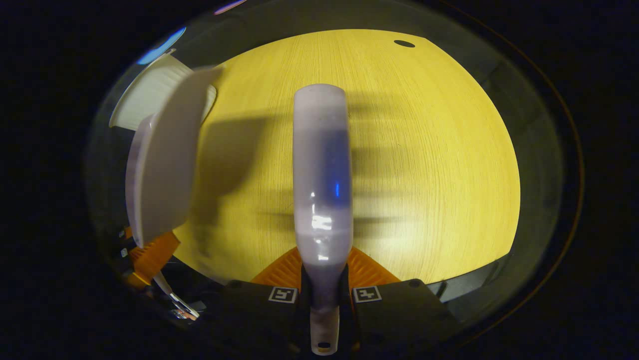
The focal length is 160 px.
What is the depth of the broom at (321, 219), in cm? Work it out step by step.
True span ≈ 3.8 cm
Edges: (294, 220), (352, 218)
Span in pixels = √((352 - 294)² + (220 - 218)²) = 58 px
Distance from the camera = focal length · true span / span in pixels = 160 · 3.8 / 58 = 10.5 cm
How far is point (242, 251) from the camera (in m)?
0.234
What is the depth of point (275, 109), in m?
0.251
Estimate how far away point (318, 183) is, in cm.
9.8
